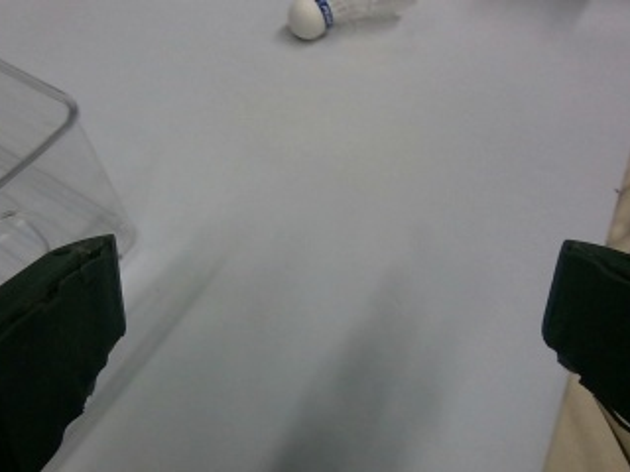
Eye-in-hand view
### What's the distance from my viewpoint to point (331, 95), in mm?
255

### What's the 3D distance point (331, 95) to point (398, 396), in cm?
17.2

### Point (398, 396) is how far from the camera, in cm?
17.1

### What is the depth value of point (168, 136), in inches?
9.0

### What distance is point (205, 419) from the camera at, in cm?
16.0

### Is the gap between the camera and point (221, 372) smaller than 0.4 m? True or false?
true

